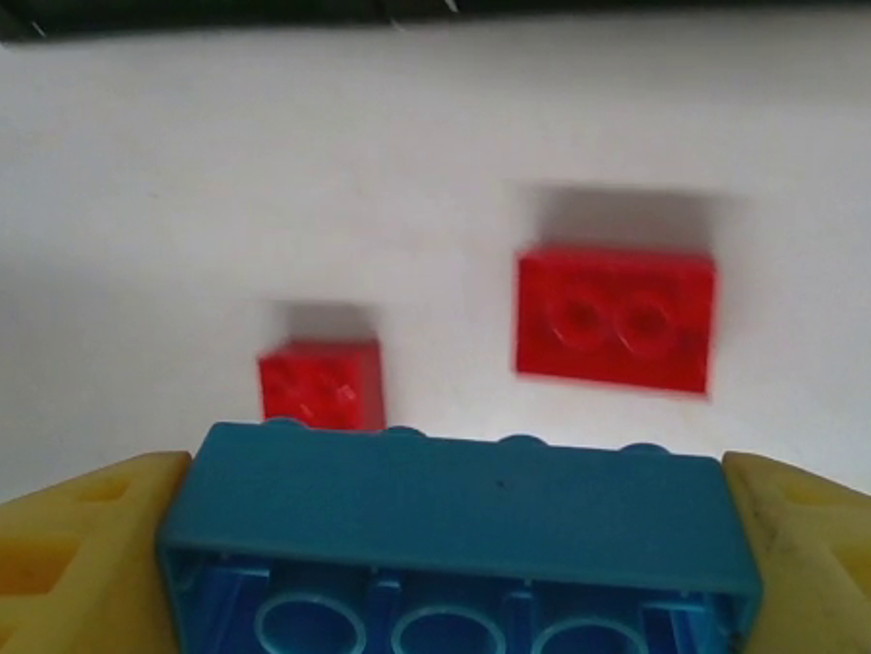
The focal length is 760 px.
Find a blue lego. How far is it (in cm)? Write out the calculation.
Location: (343, 562)
Opposite edges: (161, 557), (751, 557)
Size in the image = 751 - 161 = 590 px
Physical size: about 6.1 cm
Distance = focal length * physical size / size in the image = 760 * 6.1 / 590 = 7.9 cm
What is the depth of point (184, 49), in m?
0.235
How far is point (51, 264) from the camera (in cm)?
26.3
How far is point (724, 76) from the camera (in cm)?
19.0
